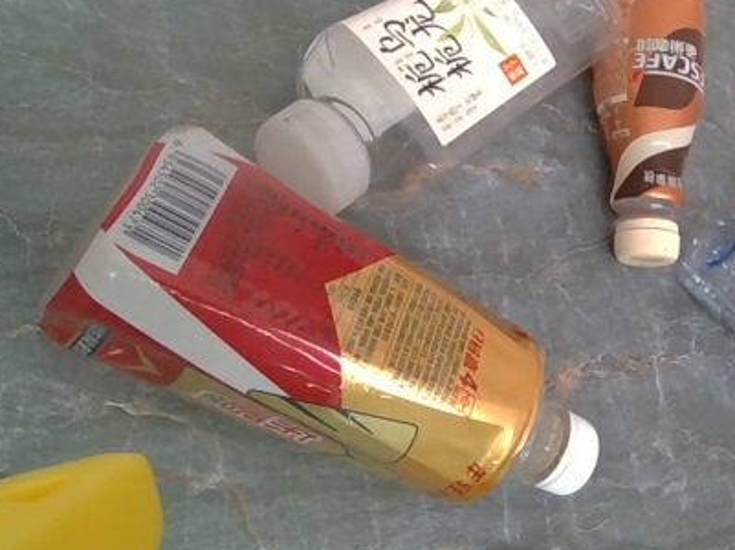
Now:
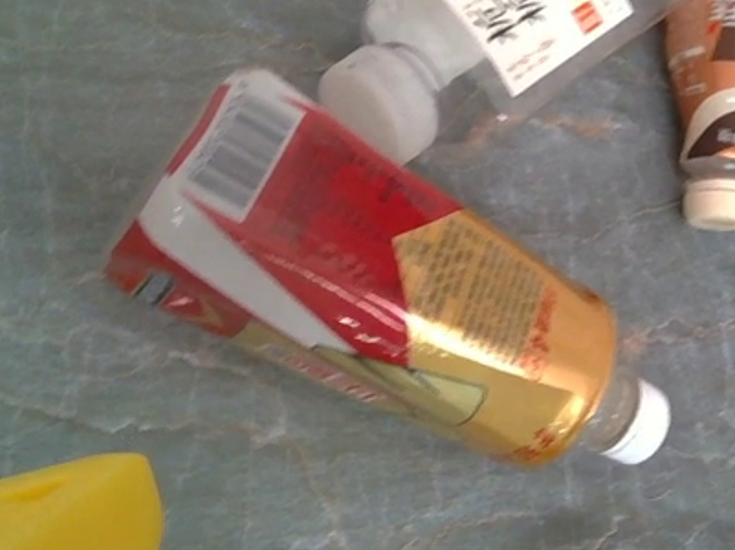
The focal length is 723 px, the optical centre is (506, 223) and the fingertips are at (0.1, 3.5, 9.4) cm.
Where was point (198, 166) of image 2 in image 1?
[133, 220]
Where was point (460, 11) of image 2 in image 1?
[392, 66]
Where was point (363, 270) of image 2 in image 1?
[296, 316]
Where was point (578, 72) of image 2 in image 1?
[508, 119]
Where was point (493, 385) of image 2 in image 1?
[425, 423]
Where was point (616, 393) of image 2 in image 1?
[546, 426]
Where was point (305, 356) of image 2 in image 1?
[240, 401]
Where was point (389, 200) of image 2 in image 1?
[321, 248]
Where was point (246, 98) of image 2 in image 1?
[180, 154]
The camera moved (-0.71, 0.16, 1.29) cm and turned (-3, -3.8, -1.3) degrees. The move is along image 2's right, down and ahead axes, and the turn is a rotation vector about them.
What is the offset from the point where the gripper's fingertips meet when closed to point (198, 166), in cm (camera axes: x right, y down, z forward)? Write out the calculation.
In image 1: (133, 220)
Lens distortion: small
With the camera's turn undone = (133, 220) rotated by (3, 3.8, 1.3) degrees = (192, 175)
Parallax in y = 175 − 166 = 9 px, too small to triangulate
Depth by eye ≈ 16.7 cm
Right of the camera = (x − centre x) × depth / focal length = (198 − 506) × 16.7 / 723 = -7.1 cm
Down from the camera = (y − centre y) × depth / focal length = (166 − 223) × 16.7 / 723 = -1.3 cm
From the fingertips = (right, down, depth) − fingertips = (-7.1, -1.3, 16.7) − (0.1, 3.5, 9.4) = (-7.2, -4.8, 7.3) cm
Between the fingers? no
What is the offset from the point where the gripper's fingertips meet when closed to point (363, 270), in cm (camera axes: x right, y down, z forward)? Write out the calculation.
In image 1: (296, 316)
Lens distortion: small
With the camera's turn undone = (296, 316) rotated by (3, 3.8, 1.3) degrees = (346, 272)
Parallax in x = 346 − 363 = -17 px
Pixels from centre = 346 − 506 = -160 px
Depth = (focal length × move right − pixels from centre × move ahead) / parallax = (723 × (-0.71) − (-160) × 1.29) / (-17) = (-513.33 − (-206.4)) / (-17) = -306.93 / (-17) = 18.1 cm
Right of the camera = (x − centre x) × depth / focal length = (363 − 506) × 18.1 / 723 = -3.6 cm
Down from the camera = (y − centre y) × depth / focal length = (270 − 223) × 18.1 / 723 = 1.2 cm
From the fingertips = (right, down, depth) − fingertips = (-3.6, 1.2, 18.1) − (0.1, 3.5, 9.4) = (-3.7, -2.3, 8.7) cm
Between the fingers? no
